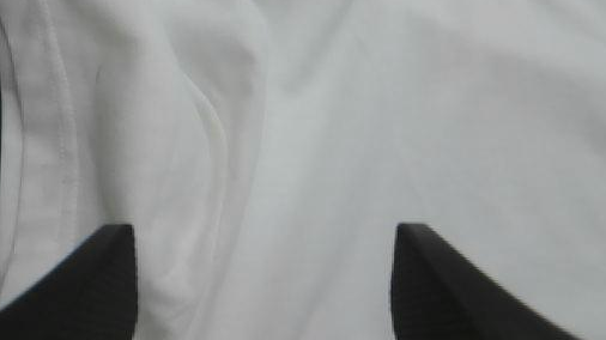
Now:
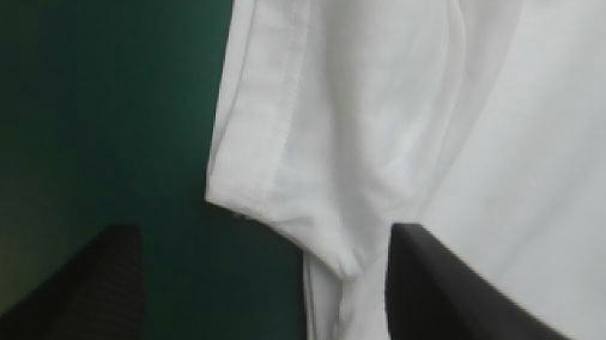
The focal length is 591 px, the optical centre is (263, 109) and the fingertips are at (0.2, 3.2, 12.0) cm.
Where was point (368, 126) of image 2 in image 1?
[142, 242]
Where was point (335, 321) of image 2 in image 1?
out of view
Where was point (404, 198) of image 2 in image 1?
[187, 302]
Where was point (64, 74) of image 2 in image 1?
out of view
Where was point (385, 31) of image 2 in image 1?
[143, 152]
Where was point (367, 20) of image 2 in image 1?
[126, 145]
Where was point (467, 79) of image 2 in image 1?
[231, 175]
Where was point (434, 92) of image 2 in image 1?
[205, 191]
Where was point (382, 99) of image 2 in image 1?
[153, 214]
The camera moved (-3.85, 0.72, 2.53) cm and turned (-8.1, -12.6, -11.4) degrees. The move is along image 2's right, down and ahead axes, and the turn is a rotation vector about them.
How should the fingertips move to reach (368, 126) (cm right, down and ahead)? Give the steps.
Match in image 1: (142, 242)
Lens distortion: small
With the camera's turn undone = (142, 242) rotated by (8.1, 12.6, 11.4) degrees = (259, 142)
Parallax in x = 259 - 368 = -109 px
Pixels from centre = 259 - 263 = -4 px
Depth = (focal length × move right - pixels from centre × move ahead) / parallax = (591 × (-3.85) - (-4) × 2.53) / (-109) = (-2275.35 - (-10.12)) / (-109) = -2265.23 / (-109) = 20.8 cm
Right of the camera = (x - centre x) × depth / focal length = (368 - 263) × 20.8 / 591 = 3.7 cm
Down from the camera = (y - centre y) × depth / focal length = (126 - 109) × 20.8 / 591 = 0.6 cm
Offset = (right, down, depth) - fingertips = (3.7, 0.6, 20.8) - (0.2, 3.2, 12.0) = (3.5, -2.6, 8.8) cm
Would the fingertips close on that exact spot? no
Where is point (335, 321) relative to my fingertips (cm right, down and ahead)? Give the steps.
Match in image 1: out of view, so can't triangulate
Depth by eye ≈ 21.8 cm
Right of the camera = (x - centre x) × depth / focal length = (335 - 263) × 21.8 / 591 = 2.7 cm
Down from the camera = (y - centre y) × depth / focal length = (321 - 109) × 21.8 / 591 = 7.8 cm
Offset = (right, down, depth) - fingertips = (2.7, 7.8, 21.8) - (0.2, 3.2, 12.0) = (2.5, 4.6, 9.8) cm
Would the fingertips close on that exact spot? no
